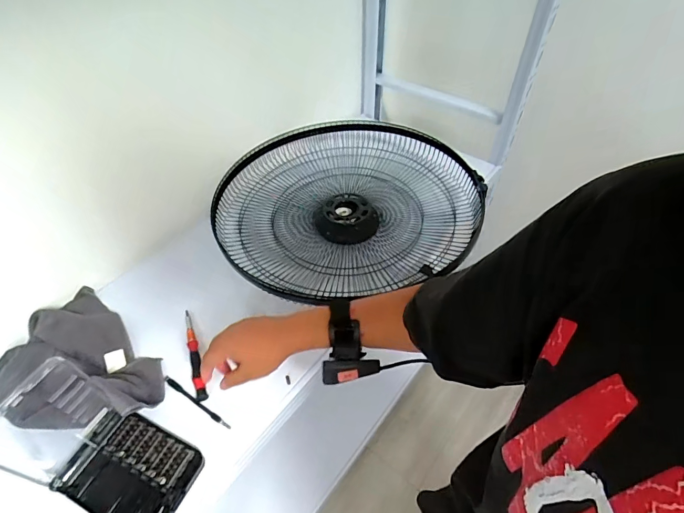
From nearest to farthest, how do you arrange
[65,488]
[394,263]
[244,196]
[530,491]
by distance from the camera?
1. [530,491]
2. [65,488]
3. [394,263]
4. [244,196]

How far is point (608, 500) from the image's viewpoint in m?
0.197

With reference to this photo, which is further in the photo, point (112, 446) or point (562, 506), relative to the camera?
point (112, 446)

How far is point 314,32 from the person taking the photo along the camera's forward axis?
2.829 feet

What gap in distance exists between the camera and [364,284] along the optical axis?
687 mm

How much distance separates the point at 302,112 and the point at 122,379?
0.905 m

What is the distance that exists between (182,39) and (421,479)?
1488 millimetres

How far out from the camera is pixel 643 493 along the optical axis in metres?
0.182

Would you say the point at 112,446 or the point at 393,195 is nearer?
the point at 112,446

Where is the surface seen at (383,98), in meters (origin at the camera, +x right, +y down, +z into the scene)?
(0.107, -0.412, 1.018)

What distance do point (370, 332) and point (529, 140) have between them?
72.4cm

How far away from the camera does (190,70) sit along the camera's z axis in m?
1.020

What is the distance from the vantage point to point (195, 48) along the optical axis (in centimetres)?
94.5

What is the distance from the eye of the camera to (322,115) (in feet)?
3.908

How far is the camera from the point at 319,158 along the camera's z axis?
2.928ft

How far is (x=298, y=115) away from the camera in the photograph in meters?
1.200

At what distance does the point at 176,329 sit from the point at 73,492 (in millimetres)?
289

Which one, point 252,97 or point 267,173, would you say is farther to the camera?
point 252,97

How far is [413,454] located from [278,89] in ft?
4.127

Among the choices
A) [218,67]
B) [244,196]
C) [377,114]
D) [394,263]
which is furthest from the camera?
[377,114]

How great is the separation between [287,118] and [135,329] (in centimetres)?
78.5

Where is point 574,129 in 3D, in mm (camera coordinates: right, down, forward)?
(590, -321, 991)

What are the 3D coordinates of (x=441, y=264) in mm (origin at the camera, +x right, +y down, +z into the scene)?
(180, 15, 707)
